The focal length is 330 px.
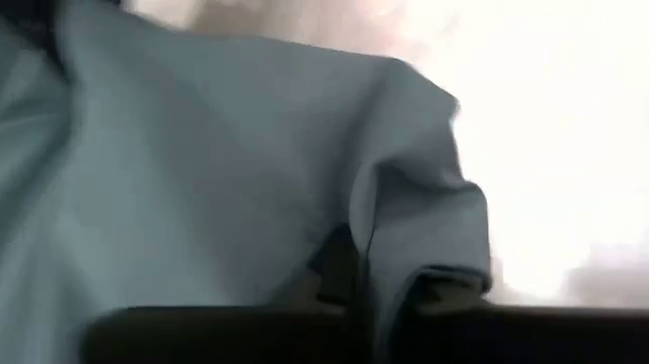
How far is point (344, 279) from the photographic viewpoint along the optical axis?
0.070 m

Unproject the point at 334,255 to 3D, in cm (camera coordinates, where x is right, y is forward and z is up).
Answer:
(0.2, 8.0, -1.8)

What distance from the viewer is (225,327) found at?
3.4 centimetres

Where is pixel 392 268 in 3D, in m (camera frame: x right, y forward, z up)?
(0.017, 0.079, -0.021)

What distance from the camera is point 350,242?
0.091 meters

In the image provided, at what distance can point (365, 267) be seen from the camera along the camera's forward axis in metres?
0.083

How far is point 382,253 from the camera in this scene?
0.086m

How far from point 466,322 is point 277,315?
0.100ft

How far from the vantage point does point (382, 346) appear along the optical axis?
0.249 feet

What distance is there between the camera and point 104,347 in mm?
35

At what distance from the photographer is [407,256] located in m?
0.081

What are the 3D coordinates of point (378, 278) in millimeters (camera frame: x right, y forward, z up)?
(13, 81, -24)

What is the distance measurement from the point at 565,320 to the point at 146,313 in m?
0.045

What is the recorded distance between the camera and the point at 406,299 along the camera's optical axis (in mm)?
70

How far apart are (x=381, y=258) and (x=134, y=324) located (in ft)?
0.202
